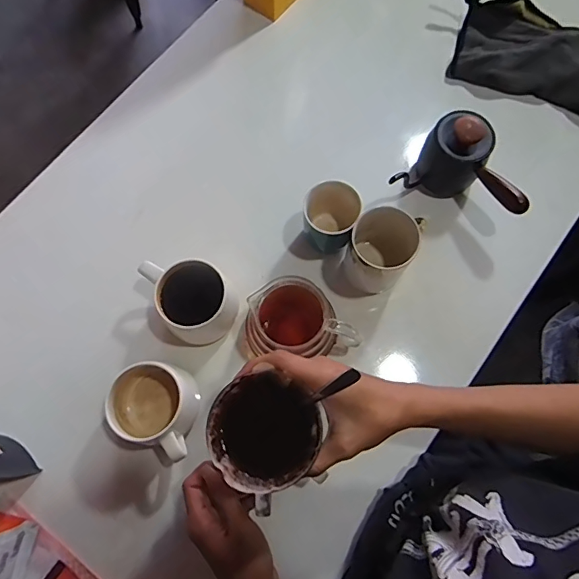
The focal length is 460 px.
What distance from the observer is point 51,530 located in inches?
19.47

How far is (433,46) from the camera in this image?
664 mm

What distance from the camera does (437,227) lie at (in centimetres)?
59.1

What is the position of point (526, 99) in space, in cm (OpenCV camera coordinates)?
(31.8, -25.4, 62.2)

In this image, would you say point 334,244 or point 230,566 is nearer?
point 230,566

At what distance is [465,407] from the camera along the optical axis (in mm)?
402

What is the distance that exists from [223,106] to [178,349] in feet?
1.167

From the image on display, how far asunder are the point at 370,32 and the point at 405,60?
0.072 meters

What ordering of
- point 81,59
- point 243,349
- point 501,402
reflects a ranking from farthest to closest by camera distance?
point 81,59
point 243,349
point 501,402

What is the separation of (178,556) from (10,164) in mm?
1526

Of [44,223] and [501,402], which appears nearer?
[501,402]

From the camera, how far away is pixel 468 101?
635mm

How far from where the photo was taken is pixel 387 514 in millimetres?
470

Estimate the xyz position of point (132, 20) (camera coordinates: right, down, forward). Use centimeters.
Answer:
(-57.2, -97.9, 168.8)

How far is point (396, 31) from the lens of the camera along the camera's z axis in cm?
67.8

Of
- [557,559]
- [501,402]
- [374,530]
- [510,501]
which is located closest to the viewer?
[557,559]

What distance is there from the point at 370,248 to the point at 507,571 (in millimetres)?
354

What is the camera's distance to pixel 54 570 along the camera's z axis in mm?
483

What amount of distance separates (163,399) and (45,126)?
1.529 m

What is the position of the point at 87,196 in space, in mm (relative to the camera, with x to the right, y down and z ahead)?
(-291, -133, 666)

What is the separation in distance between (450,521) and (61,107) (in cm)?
183.1

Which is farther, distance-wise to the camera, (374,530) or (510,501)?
(374,530)

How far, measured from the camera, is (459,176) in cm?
58.1
